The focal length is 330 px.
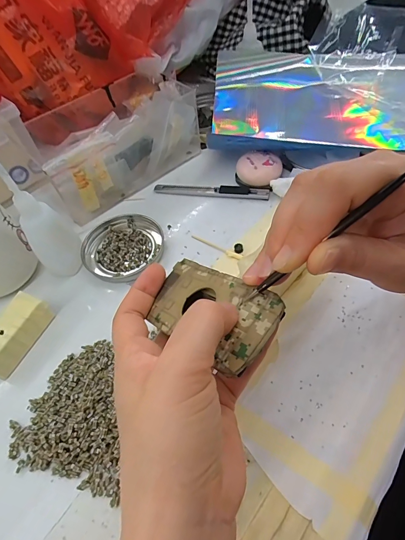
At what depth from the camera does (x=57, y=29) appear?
1.224ft

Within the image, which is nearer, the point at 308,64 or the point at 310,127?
the point at 310,127

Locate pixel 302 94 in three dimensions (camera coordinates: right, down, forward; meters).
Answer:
(0.128, -0.219, 0.430)

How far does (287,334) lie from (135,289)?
0.127 metres

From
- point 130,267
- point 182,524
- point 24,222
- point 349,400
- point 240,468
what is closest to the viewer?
point 182,524

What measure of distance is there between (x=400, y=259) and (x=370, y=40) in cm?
44.1

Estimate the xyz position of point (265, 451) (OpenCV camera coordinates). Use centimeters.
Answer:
(4.3, 12.3, 20.8)

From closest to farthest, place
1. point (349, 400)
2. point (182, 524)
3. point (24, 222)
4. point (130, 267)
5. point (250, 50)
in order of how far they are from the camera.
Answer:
point (182, 524)
point (349, 400)
point (24, 222)
point (130, 267)
point (250, 50)

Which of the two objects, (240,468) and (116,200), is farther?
(116,200)

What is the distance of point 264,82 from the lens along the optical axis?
44.0 centimetres

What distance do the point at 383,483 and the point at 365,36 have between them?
20.89 inches

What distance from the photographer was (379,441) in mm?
205

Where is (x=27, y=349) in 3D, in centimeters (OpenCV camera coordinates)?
(-14.3, 6.6, 27.2)

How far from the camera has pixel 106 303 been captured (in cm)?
30.0

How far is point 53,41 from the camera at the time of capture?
1.247ft

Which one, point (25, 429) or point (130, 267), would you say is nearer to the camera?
point (25, 429)

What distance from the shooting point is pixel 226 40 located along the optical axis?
48.9cm

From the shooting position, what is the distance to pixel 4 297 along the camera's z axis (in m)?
0.309

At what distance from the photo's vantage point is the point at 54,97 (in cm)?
40.1

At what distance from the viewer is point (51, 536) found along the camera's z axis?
7.78 inches

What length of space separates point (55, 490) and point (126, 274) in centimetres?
17.8

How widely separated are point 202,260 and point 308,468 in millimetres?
194

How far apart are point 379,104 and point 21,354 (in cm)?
45.6
